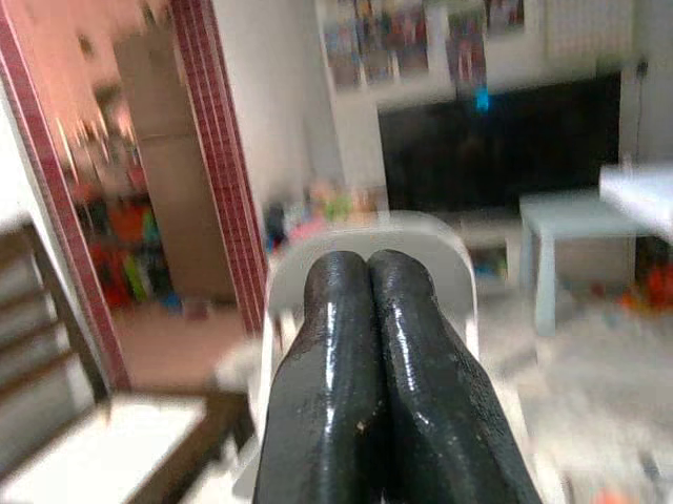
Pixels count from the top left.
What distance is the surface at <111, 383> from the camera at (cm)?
~118.7 cm.

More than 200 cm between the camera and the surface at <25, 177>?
No.

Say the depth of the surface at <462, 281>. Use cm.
~77.4 cm.

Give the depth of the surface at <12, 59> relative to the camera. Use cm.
~107.3 cm.

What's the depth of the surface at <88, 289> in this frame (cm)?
~116.9 cm.

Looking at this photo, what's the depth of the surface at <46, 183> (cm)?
~109.5 cm.

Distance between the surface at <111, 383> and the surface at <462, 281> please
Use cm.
~100.9 cm.

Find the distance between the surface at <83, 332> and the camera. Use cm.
~105.7 cm.

